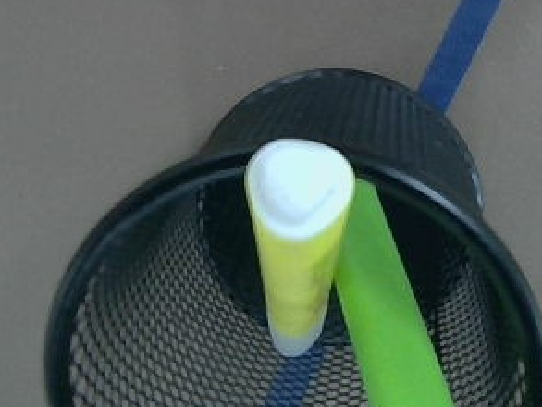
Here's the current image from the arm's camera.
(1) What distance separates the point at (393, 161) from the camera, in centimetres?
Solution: 14.2 centimetres
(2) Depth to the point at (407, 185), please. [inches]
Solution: 5.5 inches
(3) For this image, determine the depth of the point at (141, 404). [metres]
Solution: 0.191 metres
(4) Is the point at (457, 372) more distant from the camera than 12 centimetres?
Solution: yes
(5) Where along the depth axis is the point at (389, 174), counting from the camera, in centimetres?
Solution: 14.1 centimetres
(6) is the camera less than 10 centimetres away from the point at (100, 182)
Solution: no
